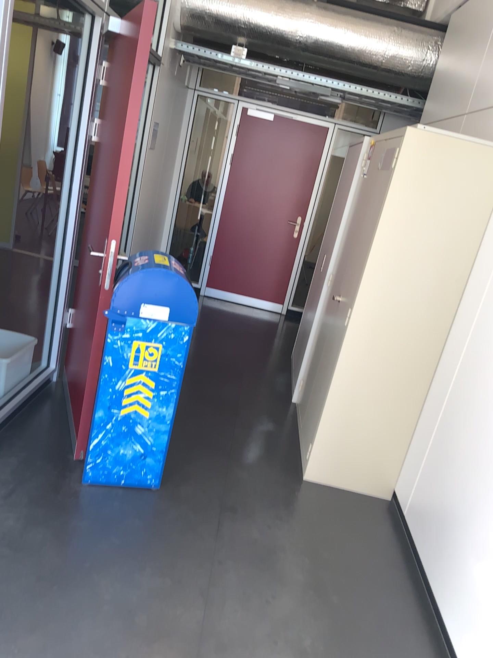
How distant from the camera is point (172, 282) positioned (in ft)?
7.77

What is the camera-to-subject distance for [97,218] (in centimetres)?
265

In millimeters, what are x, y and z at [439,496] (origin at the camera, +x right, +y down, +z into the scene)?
(845, 745, 2426)

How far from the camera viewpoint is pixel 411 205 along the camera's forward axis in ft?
8.61

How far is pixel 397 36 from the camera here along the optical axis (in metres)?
4.36

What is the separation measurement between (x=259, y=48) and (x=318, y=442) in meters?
3.22

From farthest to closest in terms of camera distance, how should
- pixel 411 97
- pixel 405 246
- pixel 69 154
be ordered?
1. pixel 411 97
2. pixel 69 154
3. pixel 405 246

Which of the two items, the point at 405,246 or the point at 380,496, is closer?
the point at 405,246

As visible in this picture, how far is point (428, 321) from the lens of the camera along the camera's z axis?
2781 millimetres

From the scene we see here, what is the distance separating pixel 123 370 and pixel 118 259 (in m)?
0.49

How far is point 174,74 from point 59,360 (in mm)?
2898

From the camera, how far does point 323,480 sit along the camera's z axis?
305 centimetres

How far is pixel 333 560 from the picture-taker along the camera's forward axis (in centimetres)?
246

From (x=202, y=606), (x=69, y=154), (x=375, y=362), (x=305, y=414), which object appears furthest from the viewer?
(x=305, y=414)

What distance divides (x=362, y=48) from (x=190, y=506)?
3.69 meters

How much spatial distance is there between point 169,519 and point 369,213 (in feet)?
5.87

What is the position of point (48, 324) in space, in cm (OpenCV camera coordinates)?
(-120, -2, 333)

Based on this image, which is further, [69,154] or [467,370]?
[69,154]

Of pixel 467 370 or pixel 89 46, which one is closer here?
pixel 467 370

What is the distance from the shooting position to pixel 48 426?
296 centimetres

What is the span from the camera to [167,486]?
271 cm

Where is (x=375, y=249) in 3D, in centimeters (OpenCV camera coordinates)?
(62, -38, 268)

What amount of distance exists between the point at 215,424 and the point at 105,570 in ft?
4.65
